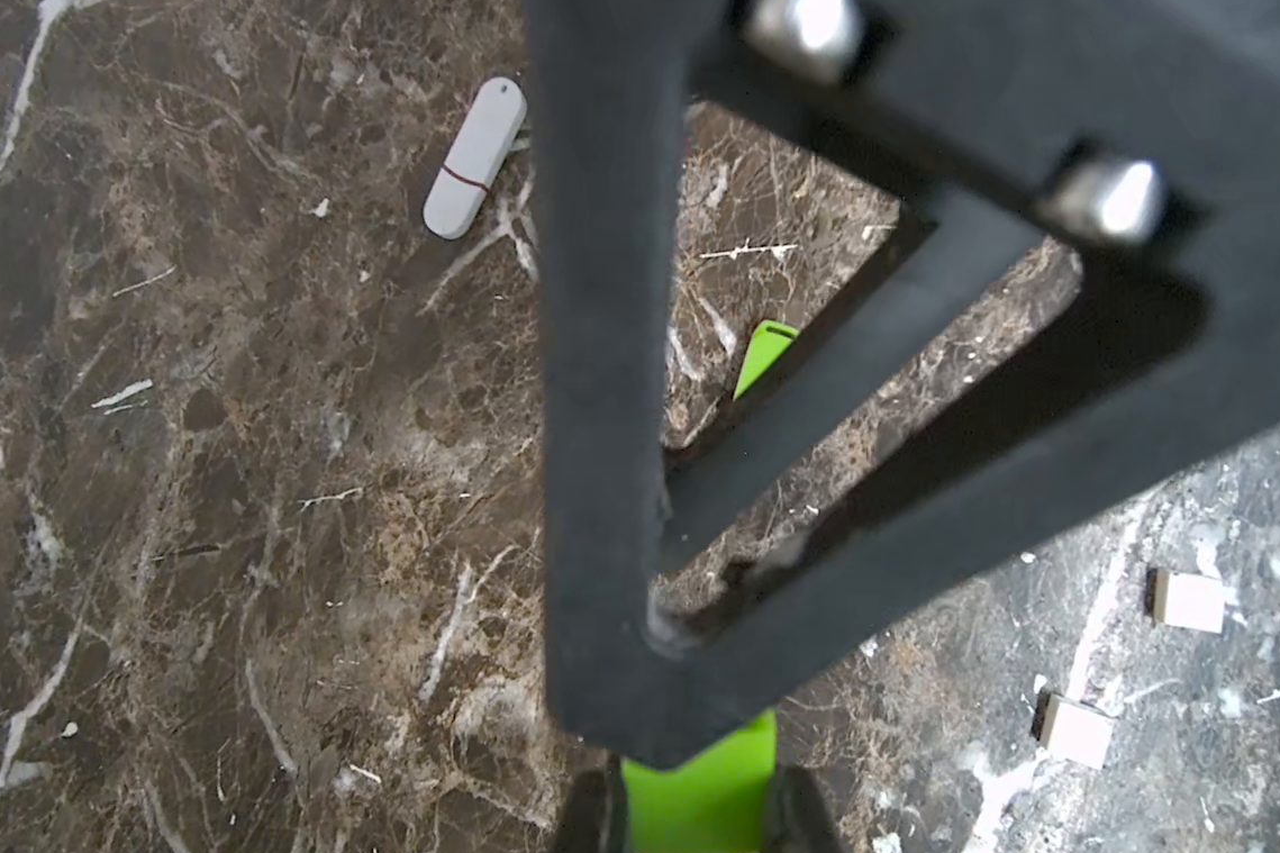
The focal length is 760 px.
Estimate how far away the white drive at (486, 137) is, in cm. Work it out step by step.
Real span ≈ 6.1 cm
Opposite edges: (438, 236), (514, 81)
Apparent span = √((514 − 438)² + (236 − 81)²) = 173 px
Distance from the camera = focal length × real span ÷ apparent span = 760 × 6.1 ÷ 173 = 26.8 cm
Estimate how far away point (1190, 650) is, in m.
0.249
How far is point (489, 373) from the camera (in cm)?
28.1
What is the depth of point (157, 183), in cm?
30.2
